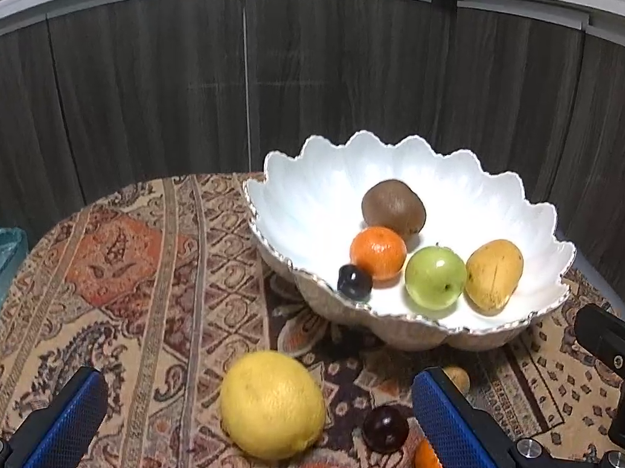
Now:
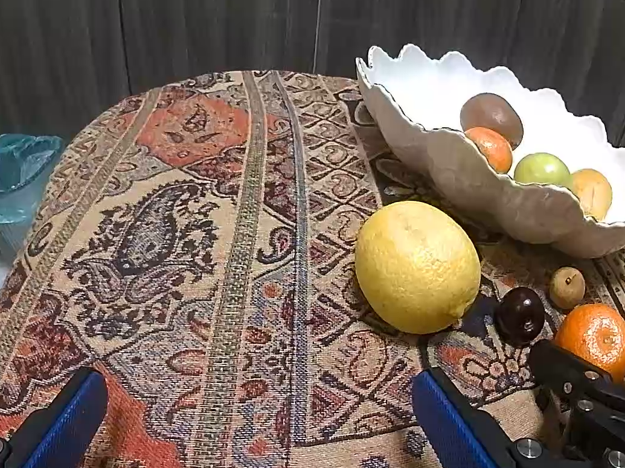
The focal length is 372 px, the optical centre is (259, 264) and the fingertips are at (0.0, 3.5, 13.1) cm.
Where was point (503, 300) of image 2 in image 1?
[368, 416]
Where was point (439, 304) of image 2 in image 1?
[279, 444]
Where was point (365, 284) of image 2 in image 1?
[225, 425]
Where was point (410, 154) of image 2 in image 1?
[289, 280]
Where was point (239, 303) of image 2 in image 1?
[138, 437]
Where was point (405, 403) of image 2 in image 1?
out of view
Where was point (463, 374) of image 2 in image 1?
out of view
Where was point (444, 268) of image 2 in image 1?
[275, 420]
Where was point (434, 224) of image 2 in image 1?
[270, 382]
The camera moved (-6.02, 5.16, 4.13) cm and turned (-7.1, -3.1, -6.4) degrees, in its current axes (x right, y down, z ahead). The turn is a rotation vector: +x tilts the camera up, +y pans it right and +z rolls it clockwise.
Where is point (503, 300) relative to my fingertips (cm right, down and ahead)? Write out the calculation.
Match in image 1: (368, 416)
Lens distortion: too large to triangulate
Depth by eye ≈ 15.8 cm
Right of the camera ≈ 12.3 cm
Down from the camera ≈ 1.8 cm
From the fingertips = (right, down, depth) - fingertips = (12.3, 1.8, 15.8) - (0.0, 3.5, 13.1) = (12.3, -1.7, 2.7) cm
Would closing now pinch that exact spot? no
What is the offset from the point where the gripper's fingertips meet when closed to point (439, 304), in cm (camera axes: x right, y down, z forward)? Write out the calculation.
Match in image 1: (279, 444)
Lens distortion: too large to triangulate
Depth by eye ≈ 13.1 cm
Right of the camera ≈ 6.9 cm
Down from the camera ≈ 1.6 cm
From the fingertips = (right, down, depth) - fingertips = (6.9, 1.6, 13.1) - (0.0, 3.5, 13.1) = (6.9, -1.9, 0.0) cm
Would closing now pinch that exact spot? no
